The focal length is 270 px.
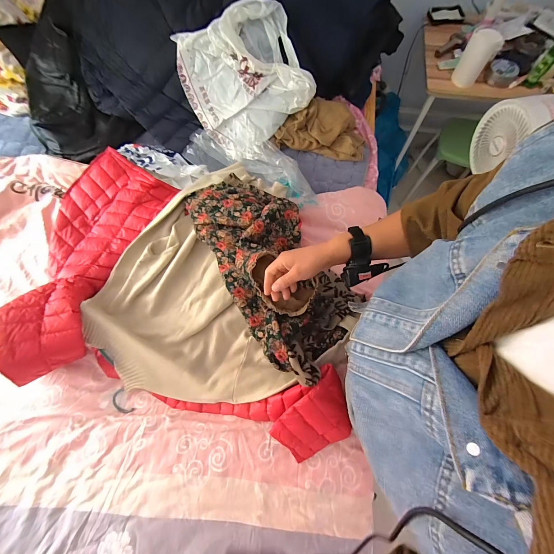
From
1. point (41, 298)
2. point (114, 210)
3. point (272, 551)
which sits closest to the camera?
point (272, 551)

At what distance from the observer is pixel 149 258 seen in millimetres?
713

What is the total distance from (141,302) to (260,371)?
1.115 feet

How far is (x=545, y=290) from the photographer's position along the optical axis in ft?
0.560

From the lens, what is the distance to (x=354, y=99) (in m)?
0.994

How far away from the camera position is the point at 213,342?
638 millimetres

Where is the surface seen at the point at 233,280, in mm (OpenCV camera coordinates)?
(-105, 8, 650)

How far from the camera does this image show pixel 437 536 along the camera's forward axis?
0.200 meters

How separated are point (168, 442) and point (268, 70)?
1.001 m

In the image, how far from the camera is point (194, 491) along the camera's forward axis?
56.5 centimetres

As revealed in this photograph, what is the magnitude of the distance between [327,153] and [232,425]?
2.682ft

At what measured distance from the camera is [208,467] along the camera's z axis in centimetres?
58.6

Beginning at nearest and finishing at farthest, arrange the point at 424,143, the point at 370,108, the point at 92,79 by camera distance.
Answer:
the point at 92,79 → the point at 370,108 → the point at 424,143

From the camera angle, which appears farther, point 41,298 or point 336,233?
point 336,233

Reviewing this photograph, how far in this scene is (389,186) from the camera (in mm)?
1365

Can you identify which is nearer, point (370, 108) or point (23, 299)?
point (23, 299)

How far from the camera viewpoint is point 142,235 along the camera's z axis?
72.2 cm

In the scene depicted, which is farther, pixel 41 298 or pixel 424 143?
pixel 424 143

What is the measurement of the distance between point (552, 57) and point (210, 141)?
115.6cm

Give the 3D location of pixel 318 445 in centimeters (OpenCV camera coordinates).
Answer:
(8.7, 35.4, 57.3)

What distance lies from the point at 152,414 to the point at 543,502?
661 millimetres

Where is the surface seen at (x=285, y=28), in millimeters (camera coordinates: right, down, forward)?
(24, -702, 772)

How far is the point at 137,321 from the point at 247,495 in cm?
45.3
